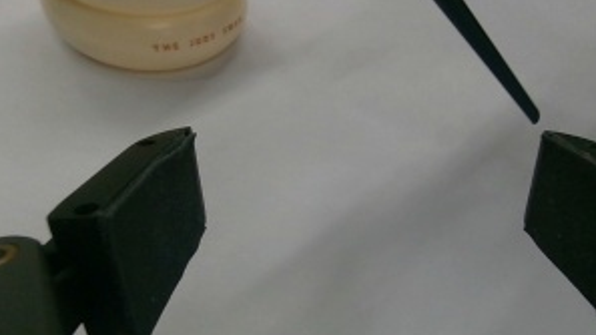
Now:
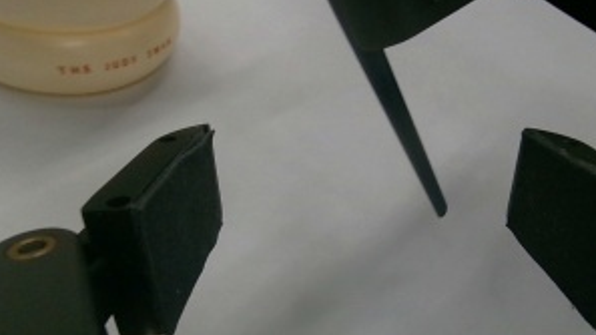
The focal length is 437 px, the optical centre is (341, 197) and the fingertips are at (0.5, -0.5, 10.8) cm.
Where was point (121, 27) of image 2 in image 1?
[202, 7]
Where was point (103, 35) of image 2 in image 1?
[187, 15]
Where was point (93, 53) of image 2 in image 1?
[178, 32]
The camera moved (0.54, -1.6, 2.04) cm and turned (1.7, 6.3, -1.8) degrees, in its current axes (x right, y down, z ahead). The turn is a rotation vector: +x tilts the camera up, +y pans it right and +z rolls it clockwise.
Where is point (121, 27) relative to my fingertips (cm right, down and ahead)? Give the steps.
Same point in image 1: (202, 7)
Lens distortion: small
With the camera's turn undone = (202, 7) rotated by (-1.7, -6.3, 1.8) degrees = (155, 10)
Disparity in x = 155 - 121 = 34 px
Pixels from centre = 155 - 341 = -186 px
Depth = (focal length · move right - pixels from centre · move ahead) / disparity = (437 · 0.54 - (-186) · 2.04) / 34 = (235.98 - (-379.44)) / 34 = 615.42 / 34 = 18.1 cm
Right of the camera = (x - centre x) · depth / focal length = (121 - 341) · 18.1 / 437 = -9.1 cm
Down from the camera = (y - centre y) · depth / focal length = (27 - 197) · 18.1 / 437 = -7.0 cm
Offset = (right, down, depth) - fingertips = (-9.1, -7.0, 18.1) - (0.5, -0.5, 10.8) = (-9.6, -6.5, 7.3) cm
Between the fingers? no
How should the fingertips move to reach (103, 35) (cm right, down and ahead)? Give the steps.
Same point in image 1: (187, 15)
Lens distortion: small
With the camera's turn undone = (187, 15) rotated by (-1.7, -6.3, 1.8) degrees = (139, 17)
Disparity in x = 139 - 103 = 36 px
Pixels from centre = 139 - 341 = -202 px
Depth = (focal length · move right - pixels from centre · move ahead) / disparity = (437 · 0.54 - (-202) · 2.04) / 36 = (235.98 - (-412.08)) / 36 = 648.06 / 36 = 18.0 cm
Right of the camera = (x - centre x) · depth / focal length = (103 - 341) · 18.0 / 437 = -9.8 cm
Down from the camera = (y - centre y) · depth / focal length = (35 - 197) · 18.0 / 437 = -6.7 cm
Offset = (right, down, depth) - fingertips = (-9.8, -6.7, 18.0) - (0.5, -0.5, 10.8) = (-10.3, -6.2, 7.2) cm
Between the fingers? no
